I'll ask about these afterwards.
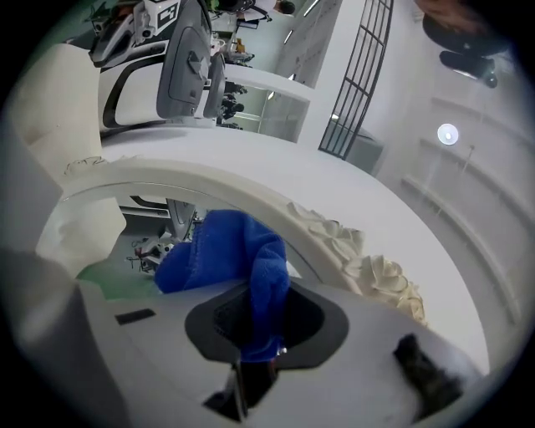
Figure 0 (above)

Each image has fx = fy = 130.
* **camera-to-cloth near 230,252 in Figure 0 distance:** 4.3 inches
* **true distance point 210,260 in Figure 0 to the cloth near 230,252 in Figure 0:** 0.8 inches
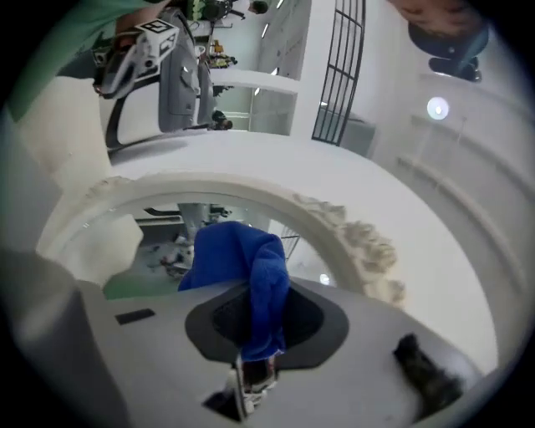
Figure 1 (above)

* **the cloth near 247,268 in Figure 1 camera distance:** 4.1 inches
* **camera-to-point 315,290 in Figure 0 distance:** 3.0 inches
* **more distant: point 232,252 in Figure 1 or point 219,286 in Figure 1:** point 232,252 in Figure 1
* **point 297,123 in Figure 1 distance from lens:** 77.9 inches
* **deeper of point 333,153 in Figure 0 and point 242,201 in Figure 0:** point 333,153 in Figure 0
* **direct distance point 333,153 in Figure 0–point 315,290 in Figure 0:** 123.9 inches
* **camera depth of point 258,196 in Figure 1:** 10.5 inches
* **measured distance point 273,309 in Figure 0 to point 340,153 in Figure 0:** 129.0 inches
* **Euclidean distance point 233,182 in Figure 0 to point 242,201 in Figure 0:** 1.4 inches
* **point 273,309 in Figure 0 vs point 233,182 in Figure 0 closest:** point 273,309 in Figure 0
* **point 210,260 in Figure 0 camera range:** 4.1 inches
